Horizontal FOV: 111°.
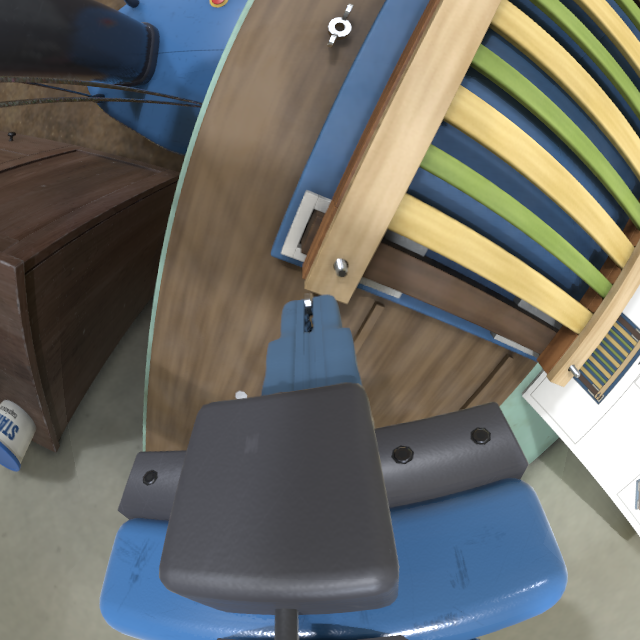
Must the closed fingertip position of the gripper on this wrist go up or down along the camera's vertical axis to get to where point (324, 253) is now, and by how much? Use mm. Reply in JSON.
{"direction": "up", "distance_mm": 35}

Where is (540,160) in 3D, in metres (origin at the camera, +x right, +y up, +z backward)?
(0.127, 0.092, -0.146)

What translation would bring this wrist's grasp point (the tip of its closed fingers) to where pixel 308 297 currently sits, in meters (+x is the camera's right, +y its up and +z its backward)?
(-0.002, 0.011, 0.013)

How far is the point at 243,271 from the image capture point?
0.804ft

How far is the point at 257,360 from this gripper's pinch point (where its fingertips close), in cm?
14.9

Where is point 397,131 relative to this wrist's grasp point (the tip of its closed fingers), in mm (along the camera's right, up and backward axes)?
(39, 89, 24)

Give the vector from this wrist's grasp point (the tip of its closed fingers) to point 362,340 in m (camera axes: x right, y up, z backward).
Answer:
(0.038, -0.016, -0.117)

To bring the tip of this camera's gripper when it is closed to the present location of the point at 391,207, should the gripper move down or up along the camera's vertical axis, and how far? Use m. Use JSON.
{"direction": "up", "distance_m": 0.057}

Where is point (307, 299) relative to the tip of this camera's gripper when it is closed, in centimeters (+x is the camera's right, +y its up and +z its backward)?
(-0.3, 1.0, 1.4)

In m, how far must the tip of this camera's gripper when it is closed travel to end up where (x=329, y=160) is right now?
0.10

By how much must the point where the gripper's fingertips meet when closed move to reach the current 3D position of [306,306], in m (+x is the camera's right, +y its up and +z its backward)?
(-0.003, 0.007, 0.013)

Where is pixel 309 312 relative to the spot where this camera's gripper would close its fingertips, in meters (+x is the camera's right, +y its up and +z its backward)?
(-0.002, 0.004, 0.011)

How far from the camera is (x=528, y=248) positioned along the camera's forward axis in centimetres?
22.1

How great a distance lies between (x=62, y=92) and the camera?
74.7 cm

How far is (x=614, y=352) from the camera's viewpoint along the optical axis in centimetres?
25.9

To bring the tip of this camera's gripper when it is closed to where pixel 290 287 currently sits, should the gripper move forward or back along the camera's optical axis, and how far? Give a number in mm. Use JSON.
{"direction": "forward", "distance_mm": 96}

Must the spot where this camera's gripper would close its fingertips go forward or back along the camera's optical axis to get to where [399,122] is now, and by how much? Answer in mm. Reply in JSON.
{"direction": "back", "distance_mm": 26}
